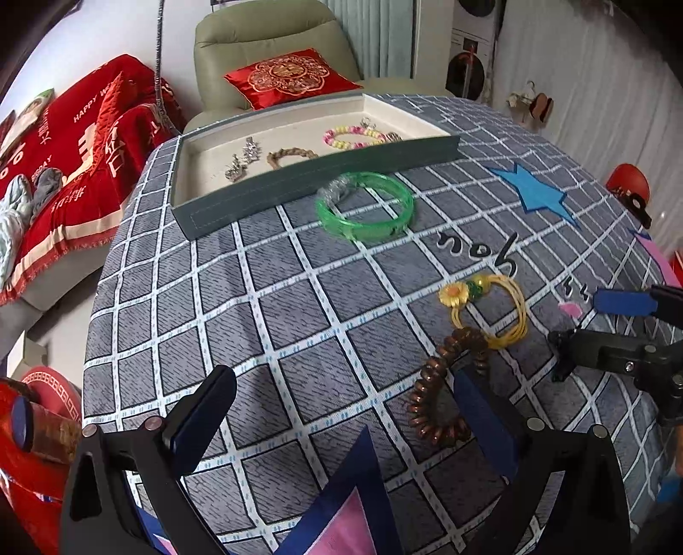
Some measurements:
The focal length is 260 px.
how much further back is the red cushion at x=290, y=77 compared to the jewelry tray at x=312, y=175
(Unit: millimeters) Roughly is fine. Reply in plain English. The distance from the camera to the red cushion at x=290, y=77 exceeds that to the jewelry tray at x=312, y=175 by 511mm.
how much further back is the spot at pixel x=527, y=264 compared to the spot at pixel x=479, y=395
(Unit: millimeters) Roughly is fine. Reply in plain English. The distance from the camera to the spot at pixel x=527, y=264 exceeds that to the spot at pixel x=479, y=395 by 89mm.
how much further back is the spot at pixel x=465, y=220 compared to the spot at pixel x=417, y=305
(Unit: millimeters) Roughly is fine. Reply in plain English. The distance from the camera to the spot at pixel x=465, y=220 exceeds that to the spot at pixel x=417, y=305 by 45mm.
how much further back is the spot at pixel x=405, y=373 compared to the spot at pixel x=422, y=457
(Unit: millimeters) Roughly is fine. Reply in plain English. The distance from the camera to the spot at pixel x=405, y=373 exceeds that to the spot at pixel x=422, y=457 by 26mm.
how much further back is the flower at x=491, y=308 compared to the spot at pixel x=452, y=401
(Unit: millimeters) Roughly is fine. Reply in plain English. The distance from the camera to the flower at x=491, y=308 exceeds that to the spot at pixel x=452, y=401 by 32mm.
Give an estimate of the distance between the red cushion at x=290, y=77 and the flower at x=491, y=308. (Unit: millimeters) Roughly is fine. Reply in plain English. The 3D distance between the red cushion at x=290, y=77 and the flower at x=491, y=308 comes to 1015mm.
